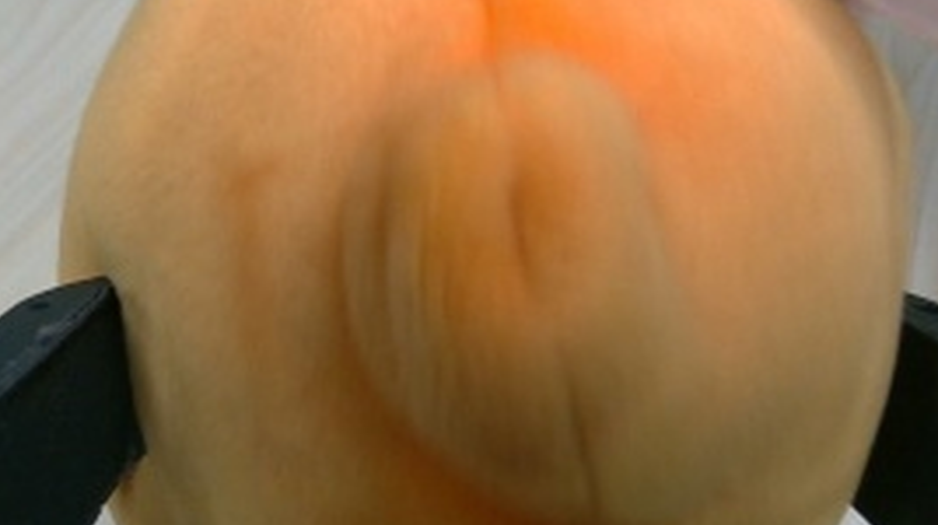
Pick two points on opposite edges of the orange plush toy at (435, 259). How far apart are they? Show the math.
Physical size ≈ 9.1 cm
Edge pixels: (61, 259), (904, 259)
Apparent size = 904 − 61 = 843 px
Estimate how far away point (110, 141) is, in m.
0.080
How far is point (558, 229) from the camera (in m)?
0.062
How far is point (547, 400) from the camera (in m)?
0.064
